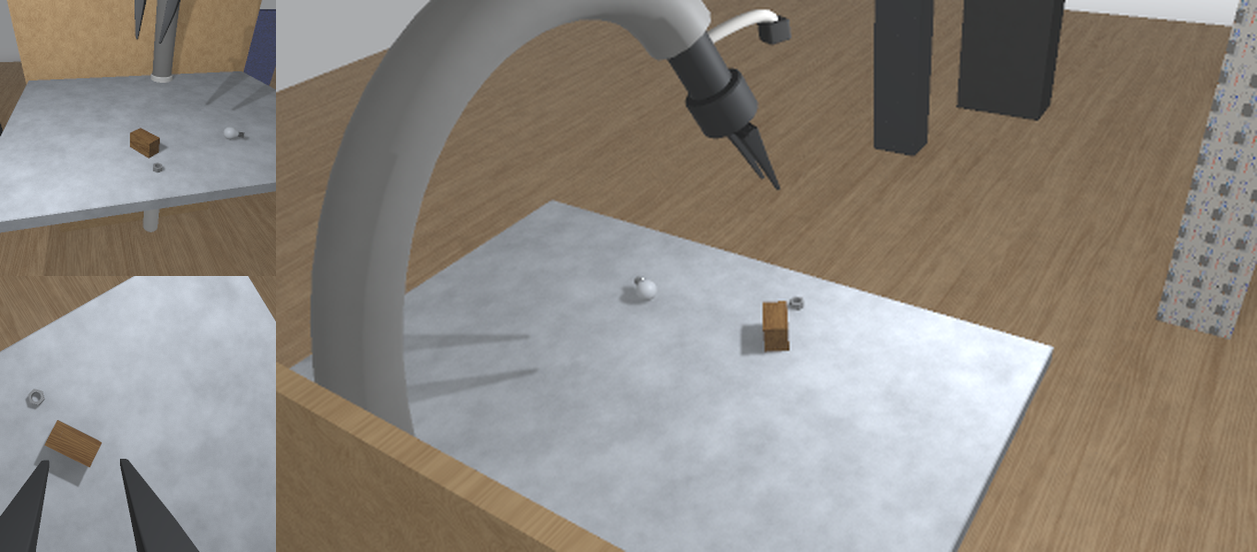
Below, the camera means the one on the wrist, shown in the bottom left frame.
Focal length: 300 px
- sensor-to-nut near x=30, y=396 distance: 14.9 inches
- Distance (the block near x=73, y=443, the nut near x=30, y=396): 3.4 inches
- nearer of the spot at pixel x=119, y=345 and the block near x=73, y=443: the block near x=73, y=443
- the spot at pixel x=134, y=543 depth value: 16.6 inches
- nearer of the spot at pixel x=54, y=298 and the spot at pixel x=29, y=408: the spot at pixel x=29, y=408
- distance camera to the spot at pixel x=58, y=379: 15.6 inches
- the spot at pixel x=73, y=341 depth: 15.8 inches
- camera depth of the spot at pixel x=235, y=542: 18.1 inches
